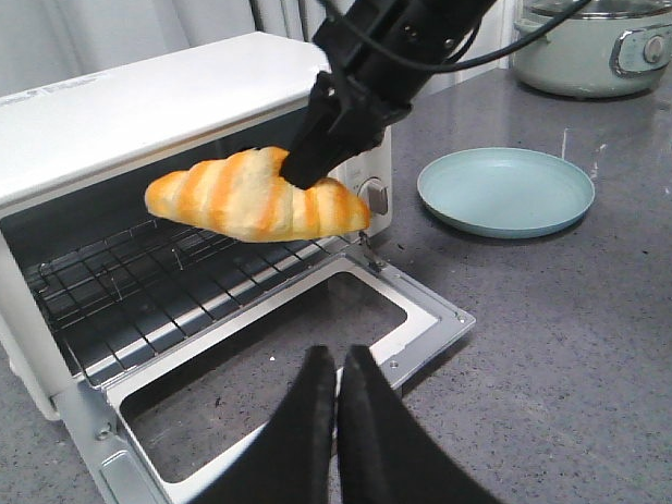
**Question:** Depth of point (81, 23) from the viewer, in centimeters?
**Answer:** roughly 57.8 cm

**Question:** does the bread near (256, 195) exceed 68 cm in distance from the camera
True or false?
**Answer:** false

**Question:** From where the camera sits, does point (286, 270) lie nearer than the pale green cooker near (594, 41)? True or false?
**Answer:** true

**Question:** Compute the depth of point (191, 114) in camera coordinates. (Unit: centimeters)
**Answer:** roughly 39.1 cm

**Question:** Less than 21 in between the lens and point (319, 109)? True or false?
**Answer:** true

